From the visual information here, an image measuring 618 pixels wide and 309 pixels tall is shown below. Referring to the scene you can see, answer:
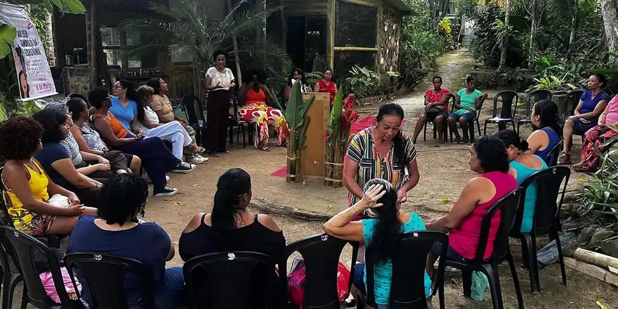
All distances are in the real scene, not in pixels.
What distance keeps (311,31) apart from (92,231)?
10.7 meters

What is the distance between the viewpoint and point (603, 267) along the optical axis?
347 cm

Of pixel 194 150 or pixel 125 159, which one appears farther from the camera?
pixel 194 150

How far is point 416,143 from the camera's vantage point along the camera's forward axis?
8516 mm

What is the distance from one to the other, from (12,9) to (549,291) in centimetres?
542

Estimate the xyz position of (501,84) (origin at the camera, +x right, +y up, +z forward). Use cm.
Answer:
(547, 200, 1442)

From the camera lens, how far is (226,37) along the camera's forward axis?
9148 mm

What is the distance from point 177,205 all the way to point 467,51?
17521mm

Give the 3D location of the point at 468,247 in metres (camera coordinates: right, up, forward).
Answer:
(0.92, -0.54, 2.91)

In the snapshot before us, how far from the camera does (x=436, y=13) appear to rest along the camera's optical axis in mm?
23328

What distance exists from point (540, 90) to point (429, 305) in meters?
6.77

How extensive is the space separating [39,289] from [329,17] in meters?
10.6

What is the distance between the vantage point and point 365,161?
11.1 feet

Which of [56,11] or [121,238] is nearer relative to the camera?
[121,238]

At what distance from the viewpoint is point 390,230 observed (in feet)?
7.83

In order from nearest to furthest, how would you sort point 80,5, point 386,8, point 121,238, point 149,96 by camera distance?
point 121,238 < point 80,5 < point 149,96 < point 386,8

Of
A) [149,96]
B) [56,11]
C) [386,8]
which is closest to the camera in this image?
[149,96]

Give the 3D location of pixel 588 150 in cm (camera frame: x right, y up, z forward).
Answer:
(337, 4, 611)

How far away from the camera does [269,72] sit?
34.1 feet

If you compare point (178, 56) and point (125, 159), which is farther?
point (178, 56)

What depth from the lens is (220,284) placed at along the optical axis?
2.24 metres

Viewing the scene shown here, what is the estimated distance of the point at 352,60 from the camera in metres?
13.5

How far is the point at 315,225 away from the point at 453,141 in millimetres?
4437
